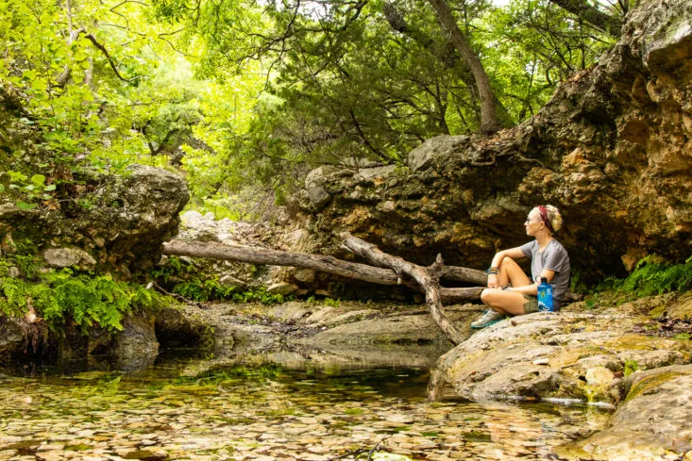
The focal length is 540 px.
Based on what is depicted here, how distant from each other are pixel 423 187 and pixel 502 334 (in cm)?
471

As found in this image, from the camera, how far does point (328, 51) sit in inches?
444

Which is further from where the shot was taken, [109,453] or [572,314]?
[572,314]

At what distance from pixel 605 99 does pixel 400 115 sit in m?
4.59

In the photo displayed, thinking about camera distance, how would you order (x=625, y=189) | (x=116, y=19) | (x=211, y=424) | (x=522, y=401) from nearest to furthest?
(x=211, y=424) < (x=522, y=401) < (x=625, y=189) < (x=116, y=19)

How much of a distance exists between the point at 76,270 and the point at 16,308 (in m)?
1.11

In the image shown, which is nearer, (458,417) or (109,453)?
(109,453)

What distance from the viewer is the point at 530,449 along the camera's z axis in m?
2.72

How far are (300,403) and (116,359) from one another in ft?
11.9

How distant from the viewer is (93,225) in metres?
7.40

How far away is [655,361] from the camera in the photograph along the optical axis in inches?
173

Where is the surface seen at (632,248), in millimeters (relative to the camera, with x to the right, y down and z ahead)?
(4617, 286, 9144)

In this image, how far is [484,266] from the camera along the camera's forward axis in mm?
11138

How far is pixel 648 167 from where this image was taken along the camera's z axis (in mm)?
8017

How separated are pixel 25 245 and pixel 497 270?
21.2 ft

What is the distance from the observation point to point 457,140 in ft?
33.1

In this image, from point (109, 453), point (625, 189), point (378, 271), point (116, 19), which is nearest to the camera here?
point (109, 453)

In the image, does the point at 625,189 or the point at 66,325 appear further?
the point at 625,189

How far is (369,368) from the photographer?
20.7 feet

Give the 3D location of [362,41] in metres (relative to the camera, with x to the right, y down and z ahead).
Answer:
(0.33, -3.89, 11.04)

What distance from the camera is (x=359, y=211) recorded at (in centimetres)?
1128

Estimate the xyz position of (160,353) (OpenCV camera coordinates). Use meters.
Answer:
(-2.70, 1.78, 7.62)

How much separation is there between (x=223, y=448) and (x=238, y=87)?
52.5 ft
